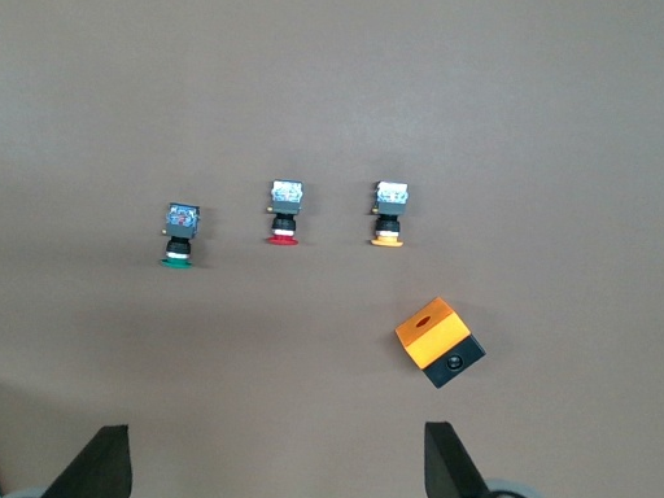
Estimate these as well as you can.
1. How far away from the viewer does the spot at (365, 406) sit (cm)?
~67.3 cm
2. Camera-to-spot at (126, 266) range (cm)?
~63.3 cm
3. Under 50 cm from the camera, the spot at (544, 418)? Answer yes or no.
no
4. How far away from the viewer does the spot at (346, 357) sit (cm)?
~66.1 cm
